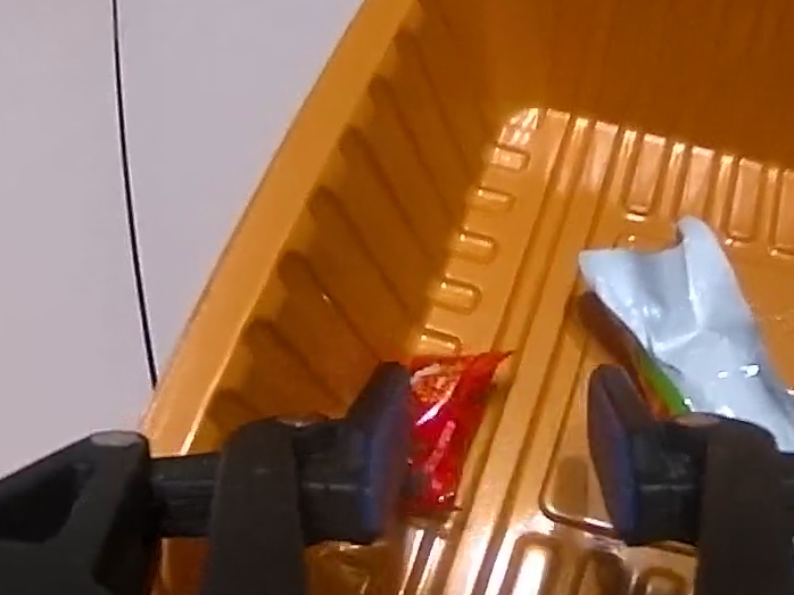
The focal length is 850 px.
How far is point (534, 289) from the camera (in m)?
0.234
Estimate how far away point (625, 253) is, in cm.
20.9
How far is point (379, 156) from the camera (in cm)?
19.8
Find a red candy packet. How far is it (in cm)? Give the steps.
Pixel: (447, 382)
Edges: (454, 503), (460, 355)
Size in pixels = √((460 − 454)² + (503 − 355)²) = 148 px
Actual size ≈ 3.6 cm
Distance from the camera = focal length × actual size / size in pixels = 850 × 3.6 / 148 = 20.7 cm
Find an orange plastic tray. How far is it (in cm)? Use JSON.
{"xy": [555, 74], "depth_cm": 26.1}
